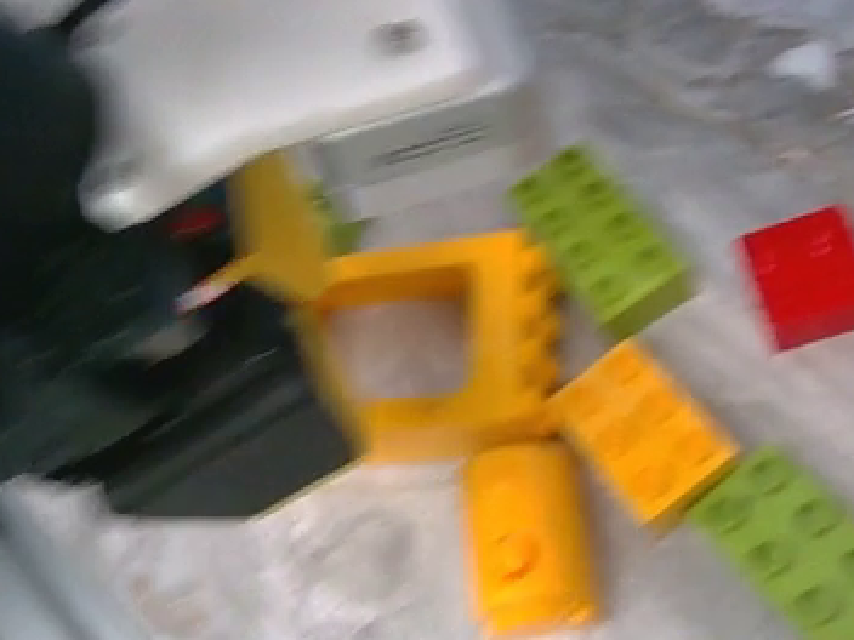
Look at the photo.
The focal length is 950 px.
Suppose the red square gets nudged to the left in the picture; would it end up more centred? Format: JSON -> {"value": "yes"}
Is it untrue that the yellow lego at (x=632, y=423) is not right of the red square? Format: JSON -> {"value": "no"}
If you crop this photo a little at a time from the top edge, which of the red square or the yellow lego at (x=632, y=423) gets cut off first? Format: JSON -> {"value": "the red square"}
